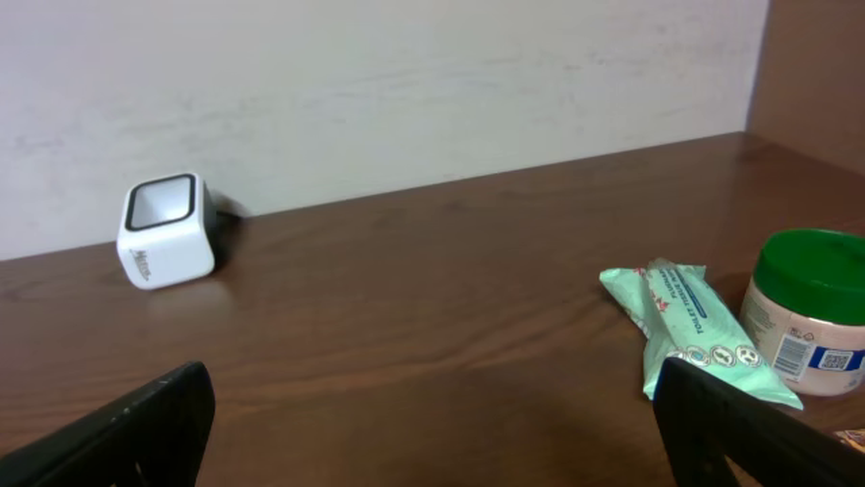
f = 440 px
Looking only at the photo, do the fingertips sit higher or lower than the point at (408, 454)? higher
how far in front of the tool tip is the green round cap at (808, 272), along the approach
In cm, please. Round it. around 15 cm
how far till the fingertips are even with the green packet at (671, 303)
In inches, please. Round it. around 7 in
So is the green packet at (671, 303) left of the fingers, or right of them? right
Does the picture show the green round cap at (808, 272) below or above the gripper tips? above
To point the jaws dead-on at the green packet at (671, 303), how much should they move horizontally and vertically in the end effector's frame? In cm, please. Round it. 16 cm to the right, then 9 cm down
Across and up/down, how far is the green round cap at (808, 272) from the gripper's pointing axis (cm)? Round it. 22 cm to the right, then 5 cm down
